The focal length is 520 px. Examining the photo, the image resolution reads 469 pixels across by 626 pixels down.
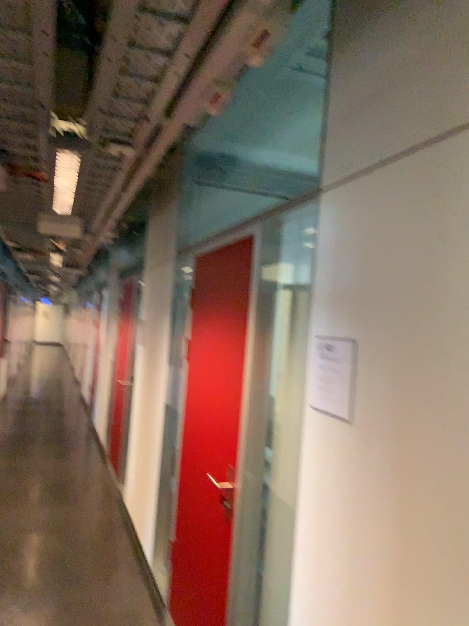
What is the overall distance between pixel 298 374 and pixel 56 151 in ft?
3.87

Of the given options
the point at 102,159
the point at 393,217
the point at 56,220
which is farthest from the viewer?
the point at 56,220

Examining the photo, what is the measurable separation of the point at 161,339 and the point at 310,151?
185 cm

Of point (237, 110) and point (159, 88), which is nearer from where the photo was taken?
point (159, 88)

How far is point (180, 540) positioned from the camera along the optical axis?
121 inches

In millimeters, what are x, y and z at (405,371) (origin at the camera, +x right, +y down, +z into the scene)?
(383, 146, 1157)

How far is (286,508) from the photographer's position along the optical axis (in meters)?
1.94

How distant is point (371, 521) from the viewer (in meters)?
1.26

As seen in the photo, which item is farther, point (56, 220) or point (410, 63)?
point (56, 220)

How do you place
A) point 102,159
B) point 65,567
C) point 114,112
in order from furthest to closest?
point 65,567
point 102,159
point 114,112

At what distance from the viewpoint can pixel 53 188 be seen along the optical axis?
2.09 metres

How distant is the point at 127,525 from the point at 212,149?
317 cm

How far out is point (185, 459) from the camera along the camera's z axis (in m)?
3.21

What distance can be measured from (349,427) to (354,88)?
99 cm

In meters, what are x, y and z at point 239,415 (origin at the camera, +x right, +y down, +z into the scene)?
(0.02, 0.47, 2.21)

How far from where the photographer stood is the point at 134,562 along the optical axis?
3734 millimetres

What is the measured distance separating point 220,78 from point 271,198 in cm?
331

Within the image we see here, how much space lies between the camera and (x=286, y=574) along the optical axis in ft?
6.27

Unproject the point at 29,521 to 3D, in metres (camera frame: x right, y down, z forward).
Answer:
(-1.68, 1.76, 4.26)

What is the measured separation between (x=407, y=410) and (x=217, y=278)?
166 centimetres

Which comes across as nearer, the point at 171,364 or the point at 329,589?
the point at 329,589

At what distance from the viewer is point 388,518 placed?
1193mm

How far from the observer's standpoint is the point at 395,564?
116cm
